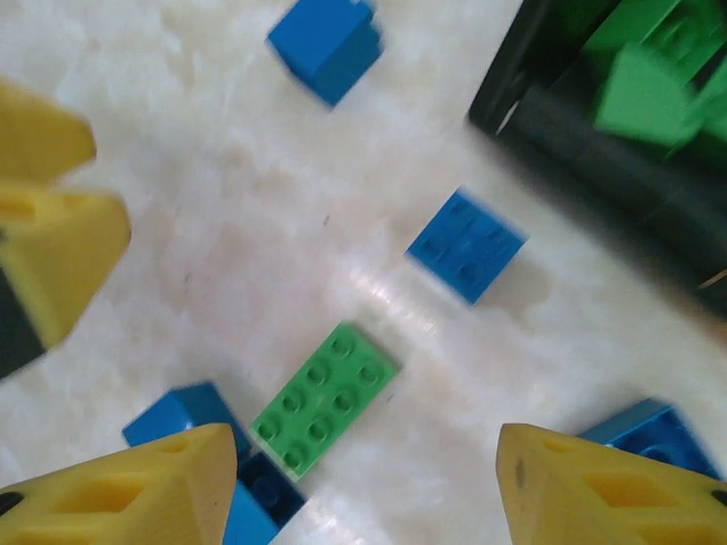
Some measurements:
The distance from the fingertips to the flat green lego near (324, 397) is 9.6 cm.
